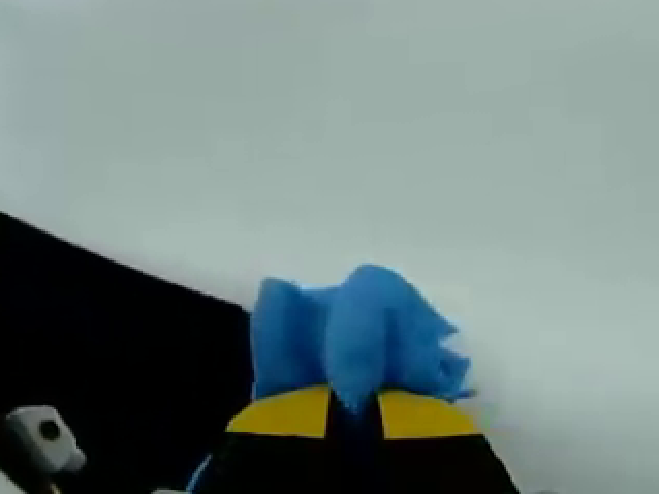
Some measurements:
Question: distance from camera to the cloth at (354,333)? A rough figure will do. Spell it out. Don't guess: give None if it isn't shown.
Answer: One hundred fourteen millimetres.

Question: distance from camera to the point at (273,104)? A rough figure will do. Spell it out.
Answer: Two hundred twenty-four millimetres.

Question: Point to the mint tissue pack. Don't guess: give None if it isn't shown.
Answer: None

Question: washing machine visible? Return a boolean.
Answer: False

